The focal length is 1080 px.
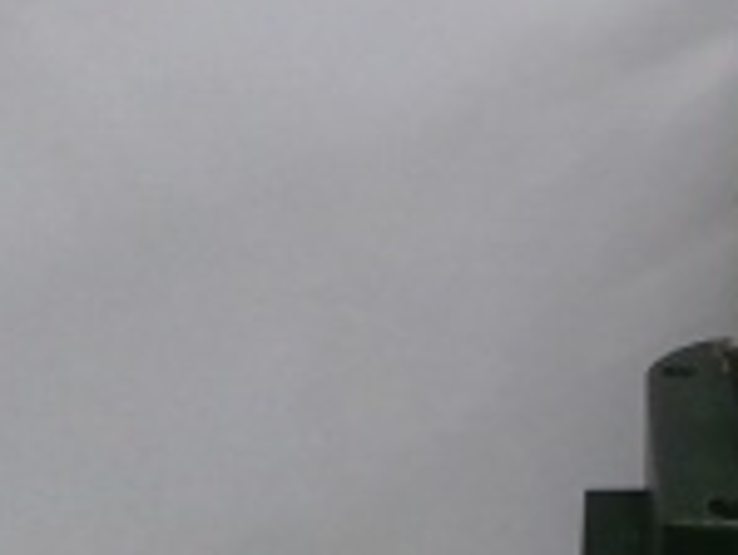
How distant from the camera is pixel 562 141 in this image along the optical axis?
5.90 inches

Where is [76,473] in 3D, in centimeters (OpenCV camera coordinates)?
(-3.3, 2.3, 13.4)

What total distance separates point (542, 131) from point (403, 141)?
19mm

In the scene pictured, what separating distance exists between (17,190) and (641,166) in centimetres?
8.4

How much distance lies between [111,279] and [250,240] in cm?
1.8

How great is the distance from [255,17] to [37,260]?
0.048 metres

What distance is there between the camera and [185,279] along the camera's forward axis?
0.147m

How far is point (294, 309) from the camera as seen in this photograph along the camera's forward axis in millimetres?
142

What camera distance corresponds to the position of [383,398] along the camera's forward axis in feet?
0.434

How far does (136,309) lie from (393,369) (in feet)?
0.111

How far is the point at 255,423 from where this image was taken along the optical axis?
0.134m

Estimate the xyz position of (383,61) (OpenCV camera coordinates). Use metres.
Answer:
(0.003, -0.031, 0.163)

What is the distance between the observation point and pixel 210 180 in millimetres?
155

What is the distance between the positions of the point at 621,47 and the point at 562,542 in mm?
77

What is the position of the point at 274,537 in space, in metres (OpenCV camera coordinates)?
(-0.010, 0.029, 0.125)

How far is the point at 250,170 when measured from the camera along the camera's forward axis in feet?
0.509

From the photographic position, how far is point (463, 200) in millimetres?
147

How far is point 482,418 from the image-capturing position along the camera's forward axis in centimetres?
12.9
